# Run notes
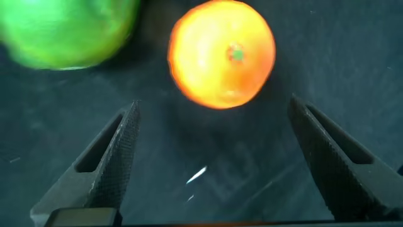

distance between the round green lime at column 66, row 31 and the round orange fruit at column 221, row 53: 0.083 m.
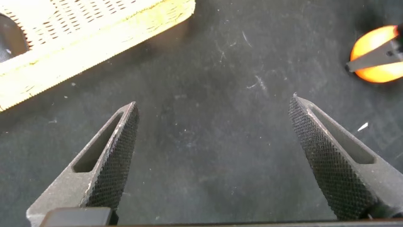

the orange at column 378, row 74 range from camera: 0.282 m.
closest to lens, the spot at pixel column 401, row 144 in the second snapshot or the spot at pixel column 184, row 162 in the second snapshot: The spot at pixel column 184, row 162 in the second snapshot.
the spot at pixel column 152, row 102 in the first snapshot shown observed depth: 0.171 m.
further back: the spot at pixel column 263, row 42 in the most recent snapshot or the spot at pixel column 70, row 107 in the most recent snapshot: The spot at pixel column 263, row 42 in the most recent snapshot.
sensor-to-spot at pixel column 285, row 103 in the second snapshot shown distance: 0.282 m.
